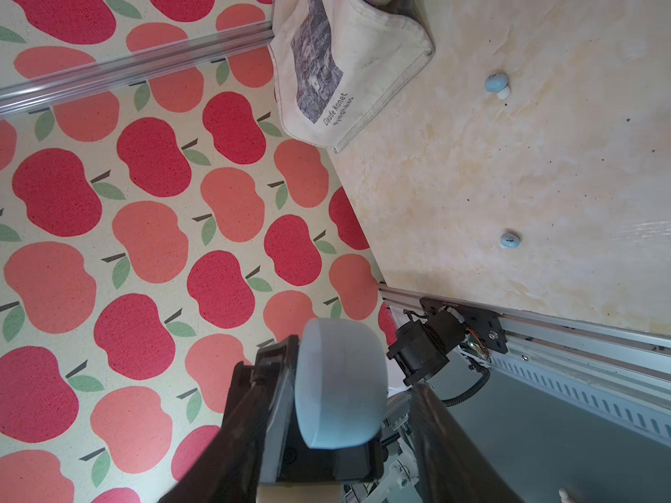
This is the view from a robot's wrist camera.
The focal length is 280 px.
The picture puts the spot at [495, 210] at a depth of 36.6 centimetres.
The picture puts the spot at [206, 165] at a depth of 71.7 centimetres.
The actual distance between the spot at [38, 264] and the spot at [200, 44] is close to 59.6 centimetres.
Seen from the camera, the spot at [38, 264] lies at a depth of 60.1 centimetres.
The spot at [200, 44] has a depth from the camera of 69.2 centimetres.
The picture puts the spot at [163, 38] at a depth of 64.4 centimetres.
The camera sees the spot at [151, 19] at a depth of 58.9 centimetres.
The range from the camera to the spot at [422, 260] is 56.9 centimetres.
